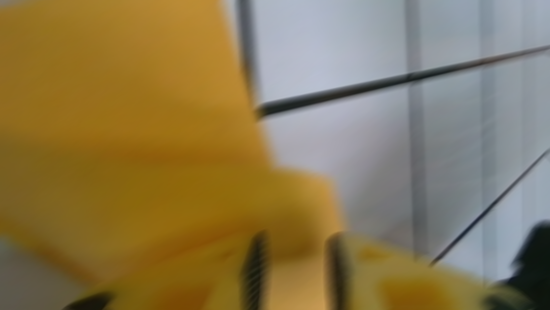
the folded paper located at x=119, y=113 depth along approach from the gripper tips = 1.2cm
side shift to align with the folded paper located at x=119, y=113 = Left: 4.0cm
